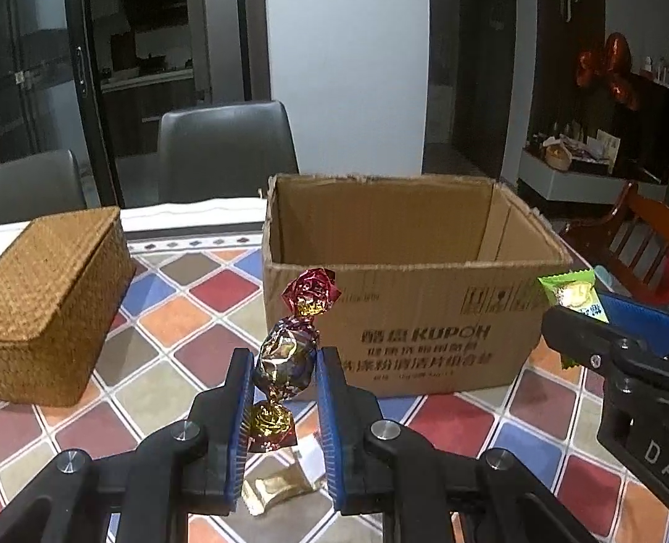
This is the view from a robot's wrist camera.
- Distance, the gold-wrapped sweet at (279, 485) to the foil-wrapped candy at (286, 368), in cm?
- About 19.1 centimetres
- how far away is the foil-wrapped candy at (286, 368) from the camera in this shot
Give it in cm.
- About 11.1 centimetres
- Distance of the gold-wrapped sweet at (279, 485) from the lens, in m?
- About 0.249 metres
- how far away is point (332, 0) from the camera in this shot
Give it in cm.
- About 107.4 centimetres
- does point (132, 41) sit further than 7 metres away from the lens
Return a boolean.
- False
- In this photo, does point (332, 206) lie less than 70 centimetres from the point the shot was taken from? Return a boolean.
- True
